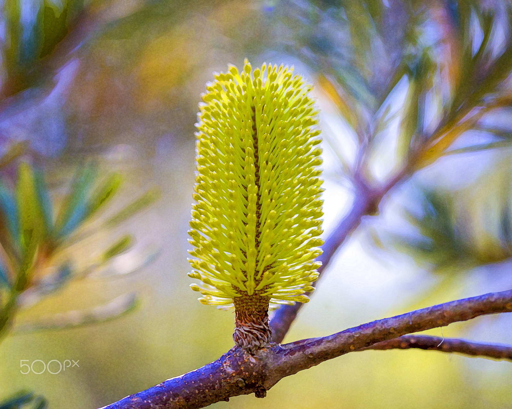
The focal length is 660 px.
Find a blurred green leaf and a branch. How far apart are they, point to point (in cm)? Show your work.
Blurred green leaf: pixel (82, 316), depth: about 25.2 cm
Branch: pixel (335, 241), depth: about 29.5 cm
Difference across the image: about 10.5 cm
Depth difference = 29.5 - 25.2 = 4.3 cm
Distance = sqrt(difference across the image^2 + depth difference^2) = sqrt(10.5^2 + 4.3^2) = 11.3 cm
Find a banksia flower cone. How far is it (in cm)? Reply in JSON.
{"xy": [256, 197], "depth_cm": 21.3}
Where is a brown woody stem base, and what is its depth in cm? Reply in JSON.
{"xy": [252, 322], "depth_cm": 21.8}
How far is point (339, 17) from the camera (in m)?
0.37
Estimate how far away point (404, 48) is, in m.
0.34
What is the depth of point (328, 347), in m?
0.20
